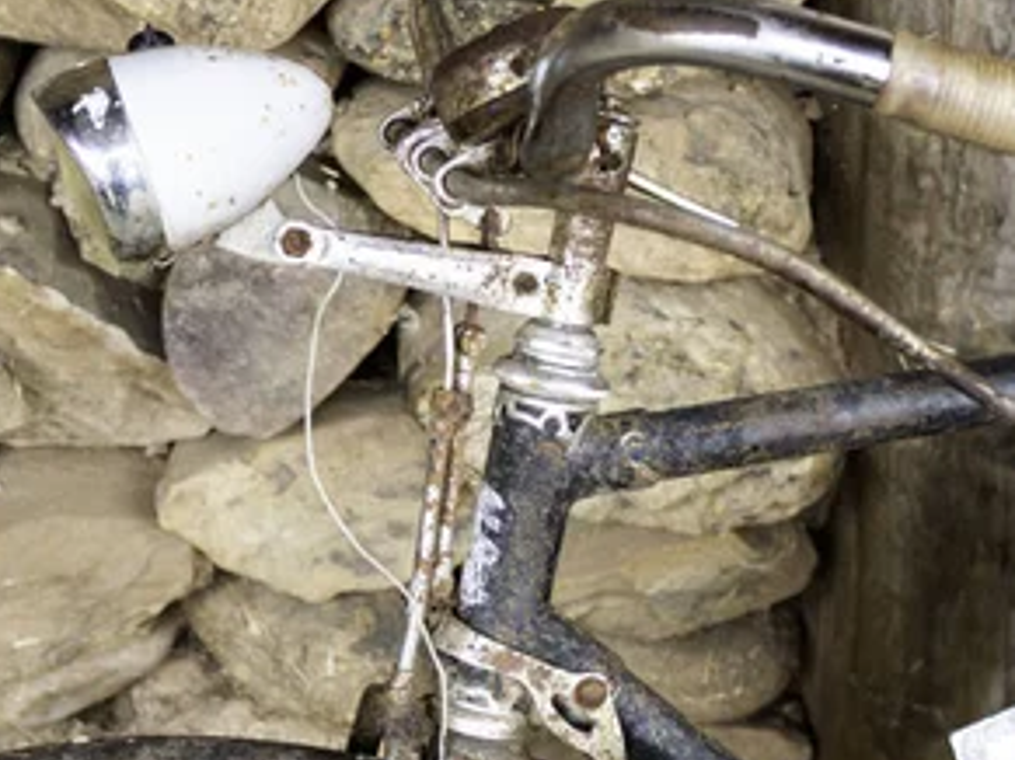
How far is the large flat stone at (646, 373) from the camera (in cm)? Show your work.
Edges: (399, 370), (843, 370)
Real span ≈ 32.6 cm
Span in pixels = 843 − 399 = 444 px
Focal length ≈ 2620 px
Depth = focal length × real span / span in pixels = 2620 × 32.6 / 444 = 192.4 cm
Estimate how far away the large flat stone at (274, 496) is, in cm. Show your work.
Edges: (156, 496), (421, 496)
Real span ≈ 20.3 cm
Span in pixels = 421 − 156 = 265 px
Depth = focal length × real span / span in pixels = 2620 × 20.3 / 265 = 200.7 cm
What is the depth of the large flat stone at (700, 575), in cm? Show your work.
Edges: (554, 583), (809, 582)
Real span ≈ 19.8 cm
Span in pixels = √((809 − 554)² + (583 − 582)²) = 255 px
Depth = focal length × real span / span in pixels = 2620 × 19.8 / 255 = 203.4 cm
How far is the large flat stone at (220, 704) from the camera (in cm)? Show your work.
Edges: (111, 714), (346, 730)
Real span ≈ 19.6 cm
Span in pixels = √((346 − 111)² + (730 − 714)²) = 236 px
Depth = focal length × real span / span in pixels = 2620 × 19.6 / 236 = 217.6 cm
